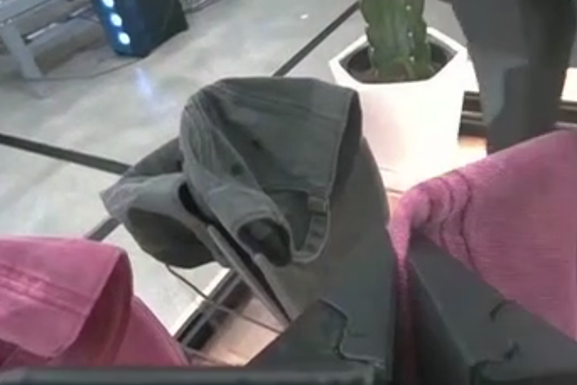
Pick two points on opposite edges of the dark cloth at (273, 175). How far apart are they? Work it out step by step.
Physical size ≈ 19.3 cm
Edges: (186, 268), (353, 92)
Apparent size = √((353 − 186)² + (268 − 92)²) = 243 px
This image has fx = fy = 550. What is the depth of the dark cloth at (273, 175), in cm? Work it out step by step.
Distance from the camera = focal length × physical size ÷ apparent size = 550 × 19.3 ÷ 243 = 43.7 cm
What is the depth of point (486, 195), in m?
0.113
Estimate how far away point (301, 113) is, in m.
0.455
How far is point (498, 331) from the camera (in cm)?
6.6
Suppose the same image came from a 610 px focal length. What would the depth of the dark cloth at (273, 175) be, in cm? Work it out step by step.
Distance from the camera = focal length × physical size ÷ apparent size = 610 × 19.3 ÷ 243 = 48.4 cm
